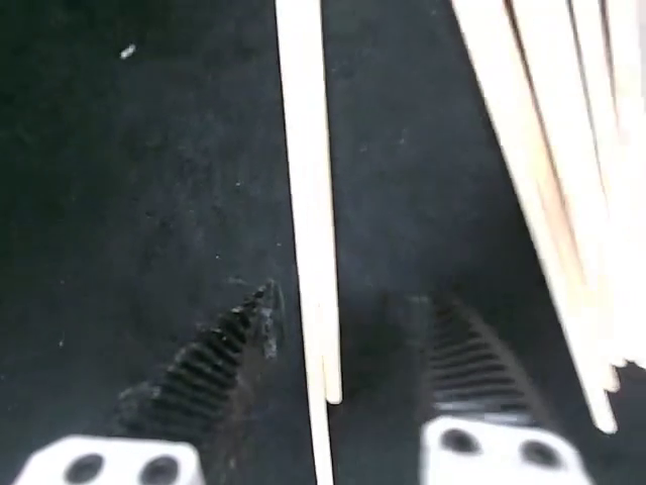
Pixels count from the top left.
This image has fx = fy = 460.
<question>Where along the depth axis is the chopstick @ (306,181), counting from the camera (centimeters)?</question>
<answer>13.1 cm</answer>
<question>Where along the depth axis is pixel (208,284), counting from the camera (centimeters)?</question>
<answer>14.1 cm</answer>
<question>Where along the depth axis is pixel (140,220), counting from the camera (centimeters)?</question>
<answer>13.2 cm</answer>
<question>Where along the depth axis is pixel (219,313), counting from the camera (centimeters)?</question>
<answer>14.5 cm</answer>
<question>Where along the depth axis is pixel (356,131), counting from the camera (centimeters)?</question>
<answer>12.7 cm</answer>
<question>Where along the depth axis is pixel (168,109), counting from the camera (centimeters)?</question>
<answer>12.2 cm</answer>
